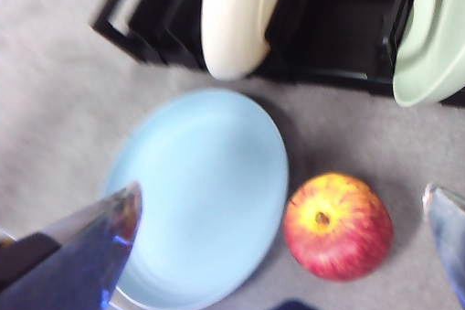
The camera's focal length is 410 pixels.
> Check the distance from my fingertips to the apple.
5.8 inches
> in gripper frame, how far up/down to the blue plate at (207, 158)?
down 4.5 inches
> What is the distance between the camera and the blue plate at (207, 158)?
16.1 inches
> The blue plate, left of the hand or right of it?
left
